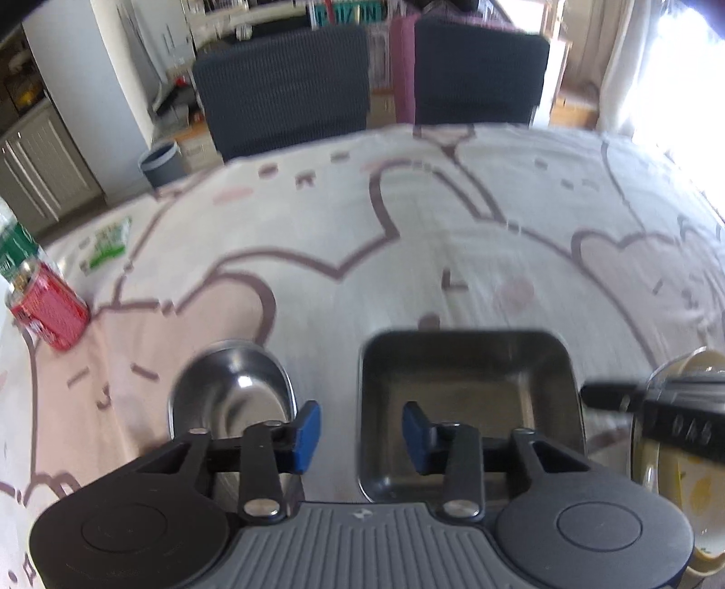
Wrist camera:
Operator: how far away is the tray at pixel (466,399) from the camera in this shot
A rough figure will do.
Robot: Approx. 22 cm
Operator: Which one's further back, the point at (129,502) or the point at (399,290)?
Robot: The point at (399,290)
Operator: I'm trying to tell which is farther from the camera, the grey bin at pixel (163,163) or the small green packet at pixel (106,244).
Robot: The grey bin
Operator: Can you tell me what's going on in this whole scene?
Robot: A black gripper with blue-tipped fingers hovers over a table covered with a pale, patterned cloth. An empty grey tray and a round metal bowl sit near it, with a cream container at the right and a red cylindrical item at the left. Dark chairs and household clutter fill the background.
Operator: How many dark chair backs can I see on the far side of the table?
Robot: Two
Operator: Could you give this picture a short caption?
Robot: A robot gripper reaches over metal containers on a patterned tablecloth.
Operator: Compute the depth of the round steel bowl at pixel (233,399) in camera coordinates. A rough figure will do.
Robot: Approx. 22 cm
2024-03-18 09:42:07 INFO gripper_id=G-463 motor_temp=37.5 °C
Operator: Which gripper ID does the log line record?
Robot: G-463
